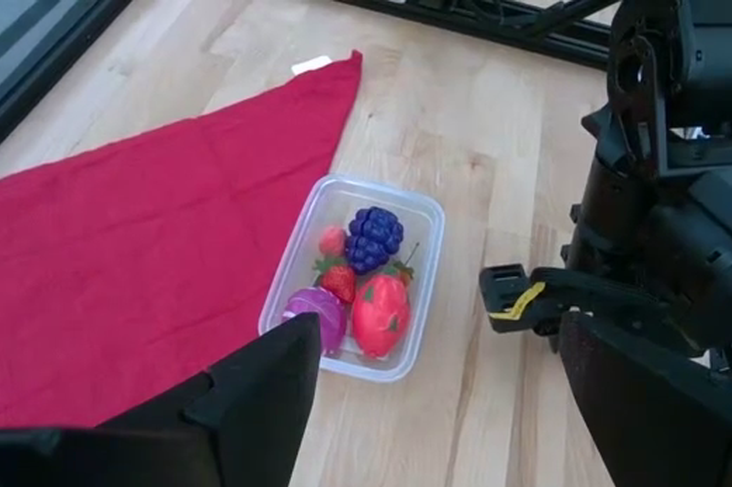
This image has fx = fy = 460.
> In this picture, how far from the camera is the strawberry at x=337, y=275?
The strawberry at x=337, y=275 sits about 15.3 in away.
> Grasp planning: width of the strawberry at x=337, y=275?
Looks like 1.3 in.
